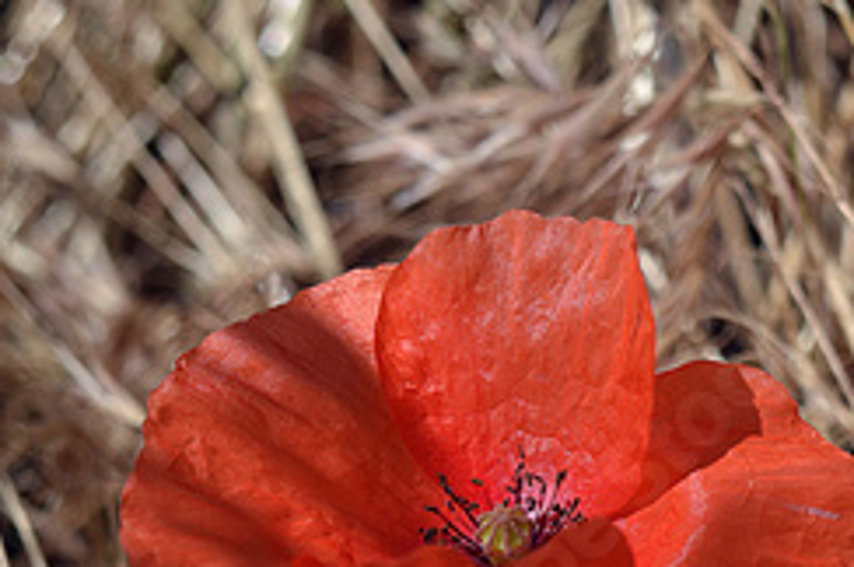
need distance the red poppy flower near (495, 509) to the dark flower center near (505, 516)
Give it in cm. about 0.3 cm
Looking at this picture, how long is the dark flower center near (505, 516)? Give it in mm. about 15 mm
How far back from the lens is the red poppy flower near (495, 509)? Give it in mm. about 230 mm
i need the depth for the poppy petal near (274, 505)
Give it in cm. about 21.8 cm
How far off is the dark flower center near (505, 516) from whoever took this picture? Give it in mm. about 228 mm
